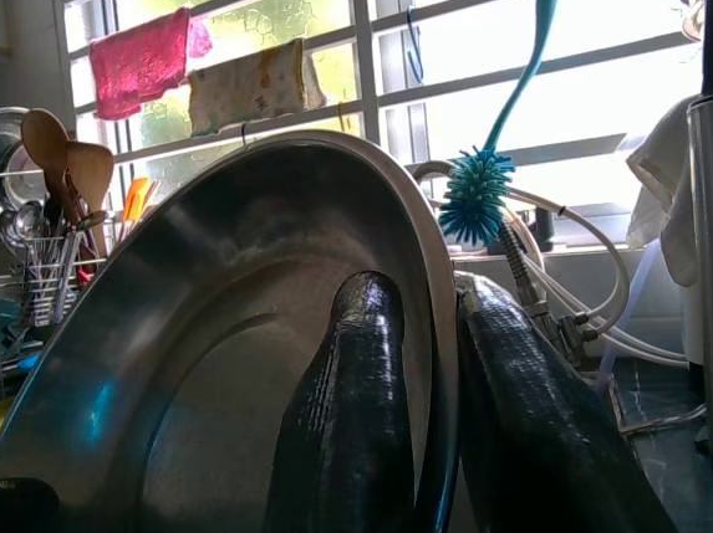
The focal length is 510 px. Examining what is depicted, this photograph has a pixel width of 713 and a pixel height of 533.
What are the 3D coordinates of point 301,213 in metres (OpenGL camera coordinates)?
(-0.020, 0.020, -0.180)

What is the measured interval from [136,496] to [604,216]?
1.871 ft

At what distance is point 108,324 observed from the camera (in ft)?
0.705

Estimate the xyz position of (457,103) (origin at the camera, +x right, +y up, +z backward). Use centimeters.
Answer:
(14.0, 22.8, -68.6)

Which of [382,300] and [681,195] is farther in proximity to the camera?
[681,195]

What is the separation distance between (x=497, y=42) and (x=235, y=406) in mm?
615

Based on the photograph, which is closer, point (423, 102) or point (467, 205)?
point (467, 205)

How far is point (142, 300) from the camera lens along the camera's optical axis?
21.7 cm

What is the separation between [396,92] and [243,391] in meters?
0.594

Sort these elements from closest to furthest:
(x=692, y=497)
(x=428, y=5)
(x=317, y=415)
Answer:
(x=317, y=415)
(x=692, y=497)
(x=428, y=5)

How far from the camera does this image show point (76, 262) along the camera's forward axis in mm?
781

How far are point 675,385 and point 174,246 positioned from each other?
474 millimetres

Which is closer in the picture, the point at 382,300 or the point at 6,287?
the point at 382,300

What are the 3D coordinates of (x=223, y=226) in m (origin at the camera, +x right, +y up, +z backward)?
(-0.054, 0.016, -0.203)

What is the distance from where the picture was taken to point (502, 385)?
0.065m

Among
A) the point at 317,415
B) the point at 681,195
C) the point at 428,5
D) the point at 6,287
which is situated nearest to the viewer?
the point at 317,415

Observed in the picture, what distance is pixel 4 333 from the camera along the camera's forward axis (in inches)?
28.67

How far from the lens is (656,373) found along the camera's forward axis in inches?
19.76

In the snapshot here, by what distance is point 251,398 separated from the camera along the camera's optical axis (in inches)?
6.91

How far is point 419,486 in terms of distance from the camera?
70 millimetres

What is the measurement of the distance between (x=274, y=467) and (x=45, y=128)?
81.6 cm

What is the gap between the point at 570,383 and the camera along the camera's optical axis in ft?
0.212

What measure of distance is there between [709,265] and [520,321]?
0.322 m
